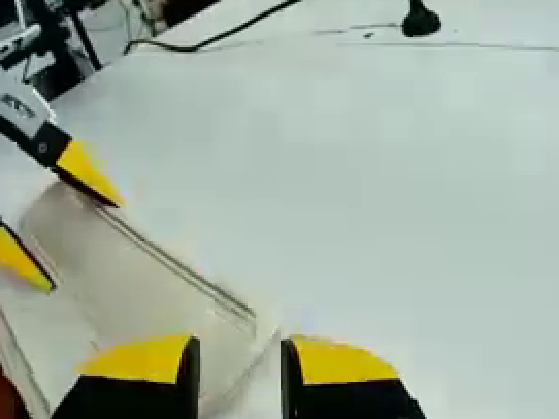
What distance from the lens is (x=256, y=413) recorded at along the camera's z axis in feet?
0.466

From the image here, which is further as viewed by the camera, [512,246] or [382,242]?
[382,242]

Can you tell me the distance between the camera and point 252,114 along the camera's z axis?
330 millimetres

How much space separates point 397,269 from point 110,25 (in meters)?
2.085

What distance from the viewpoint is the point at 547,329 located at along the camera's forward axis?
12.7 centimetres

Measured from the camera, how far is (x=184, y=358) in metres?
0.098

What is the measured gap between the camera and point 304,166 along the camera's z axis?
25.3cm

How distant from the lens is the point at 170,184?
0.938 feet

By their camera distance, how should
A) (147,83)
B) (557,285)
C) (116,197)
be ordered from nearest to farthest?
(557,285) < (116,197) < (147,83)

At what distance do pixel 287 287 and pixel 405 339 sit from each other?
58mm

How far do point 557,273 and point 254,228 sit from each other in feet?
0.478

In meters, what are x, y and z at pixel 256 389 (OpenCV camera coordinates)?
(-0.007, 0.066, 0.150)

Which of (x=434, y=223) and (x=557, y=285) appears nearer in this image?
(x=557, y=285)

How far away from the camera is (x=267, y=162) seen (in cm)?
26.9

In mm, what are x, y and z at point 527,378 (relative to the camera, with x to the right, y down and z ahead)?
(80, 57, 117)

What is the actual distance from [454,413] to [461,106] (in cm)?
18.8

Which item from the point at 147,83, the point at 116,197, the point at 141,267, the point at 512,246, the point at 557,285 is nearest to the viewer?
the point at 557,285

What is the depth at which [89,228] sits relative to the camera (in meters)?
0.265

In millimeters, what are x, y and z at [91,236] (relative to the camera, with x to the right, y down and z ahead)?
(-118, 20, 258)

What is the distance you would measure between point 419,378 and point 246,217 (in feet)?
0.426

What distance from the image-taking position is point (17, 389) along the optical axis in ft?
0.529

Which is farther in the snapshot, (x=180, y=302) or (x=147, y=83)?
(x=147, y=83)

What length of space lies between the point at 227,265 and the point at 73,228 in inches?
5.10
